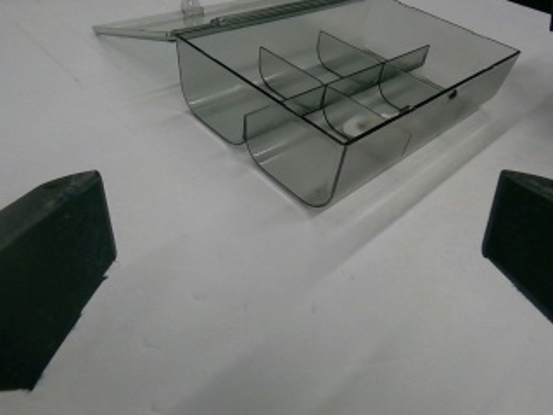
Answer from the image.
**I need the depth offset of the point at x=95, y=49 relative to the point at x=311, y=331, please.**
~13.2 cm

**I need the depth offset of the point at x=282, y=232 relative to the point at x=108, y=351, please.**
~4.5 cm

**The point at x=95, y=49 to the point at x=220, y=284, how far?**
~22.1 cm

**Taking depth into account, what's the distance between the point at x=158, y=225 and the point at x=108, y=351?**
~5.8 cm

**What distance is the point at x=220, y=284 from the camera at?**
~15.1 cm

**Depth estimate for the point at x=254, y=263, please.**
~16.0 cm

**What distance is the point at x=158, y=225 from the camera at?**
~16.8 cm

